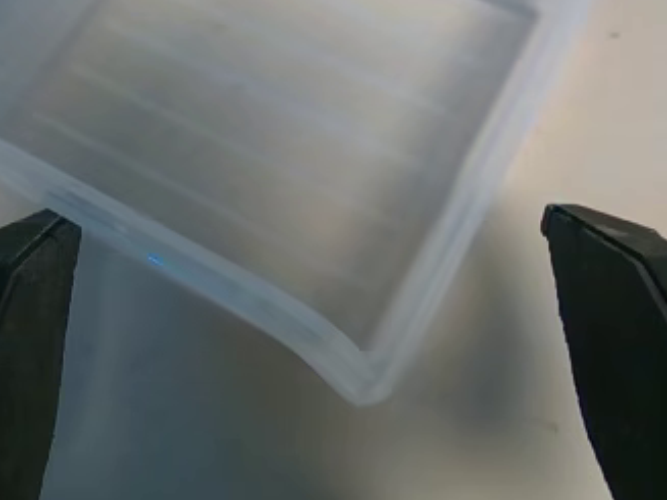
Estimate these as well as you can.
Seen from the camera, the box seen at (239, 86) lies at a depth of 17.8 centimetres.
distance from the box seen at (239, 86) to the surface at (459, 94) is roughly 4.8 centimetres
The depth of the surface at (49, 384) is 10.4 centimetres.
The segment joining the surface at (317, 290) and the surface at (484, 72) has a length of 6.1 centimetres.
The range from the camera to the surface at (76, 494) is 14.7 centimetres.
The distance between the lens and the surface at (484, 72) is 17.7 centimetres.
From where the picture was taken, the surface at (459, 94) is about 17.5 centimetres away.
